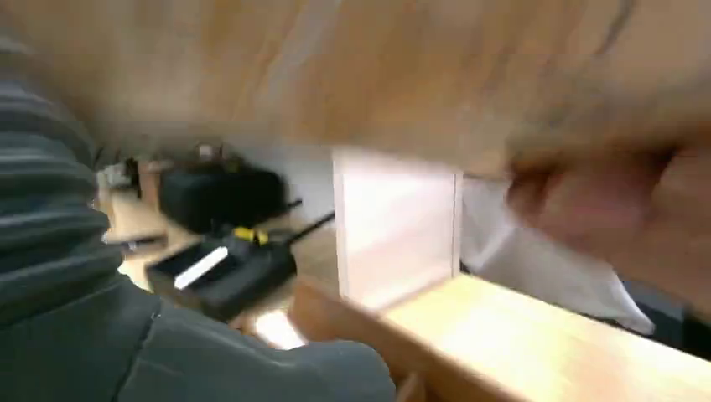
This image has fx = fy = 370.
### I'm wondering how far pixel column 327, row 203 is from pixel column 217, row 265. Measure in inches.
roughly 11.1 inches

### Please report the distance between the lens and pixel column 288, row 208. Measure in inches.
roughly 30.1 inches

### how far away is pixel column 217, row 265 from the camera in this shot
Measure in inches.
roughly 17.6 inches

